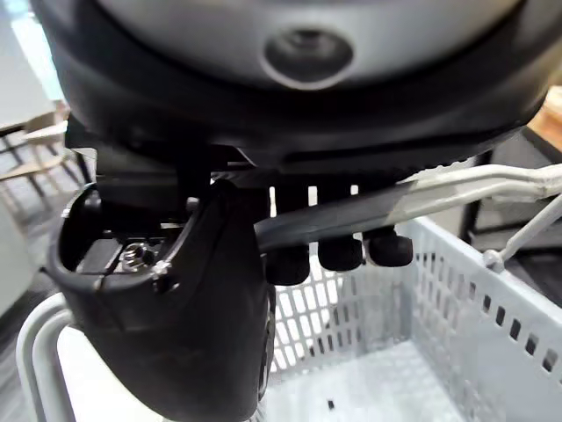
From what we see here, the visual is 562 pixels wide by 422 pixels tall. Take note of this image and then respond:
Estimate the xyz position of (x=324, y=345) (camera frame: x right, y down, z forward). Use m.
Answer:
(0.047, 0.164, 0.331)

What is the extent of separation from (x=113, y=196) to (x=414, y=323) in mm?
364

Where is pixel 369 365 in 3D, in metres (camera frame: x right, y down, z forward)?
(0.104, 0.190, 0.334)

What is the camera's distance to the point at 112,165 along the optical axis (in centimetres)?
6.3

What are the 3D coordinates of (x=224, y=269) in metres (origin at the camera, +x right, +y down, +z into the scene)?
(-0.017, 0.015, 0.072)

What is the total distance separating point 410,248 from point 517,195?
1.65 inches

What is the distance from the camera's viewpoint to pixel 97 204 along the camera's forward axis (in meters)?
0.065

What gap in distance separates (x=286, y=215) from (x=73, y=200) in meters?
0.061

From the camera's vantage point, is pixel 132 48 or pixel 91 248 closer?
pixel 132 48

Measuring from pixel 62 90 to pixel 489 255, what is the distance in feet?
0.843

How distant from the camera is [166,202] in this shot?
0.212ft

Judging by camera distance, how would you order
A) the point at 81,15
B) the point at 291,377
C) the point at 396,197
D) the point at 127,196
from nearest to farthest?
the point at 81,15 → the point at 127,196 → the point at 396,197 → the point at 291,377

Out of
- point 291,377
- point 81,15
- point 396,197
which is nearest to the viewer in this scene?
point 81,15

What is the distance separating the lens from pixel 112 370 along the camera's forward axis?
65mm

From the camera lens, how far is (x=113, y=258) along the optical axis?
60 mm

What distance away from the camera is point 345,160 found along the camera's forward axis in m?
0.065

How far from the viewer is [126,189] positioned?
0.063 meters

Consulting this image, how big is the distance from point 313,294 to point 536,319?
0.189 m

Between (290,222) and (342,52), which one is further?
(290,222)

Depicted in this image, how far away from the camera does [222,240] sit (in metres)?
0.071

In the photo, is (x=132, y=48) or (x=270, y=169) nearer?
(x=132, y=48)

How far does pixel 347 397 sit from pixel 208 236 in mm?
333

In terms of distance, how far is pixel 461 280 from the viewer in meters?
0.233
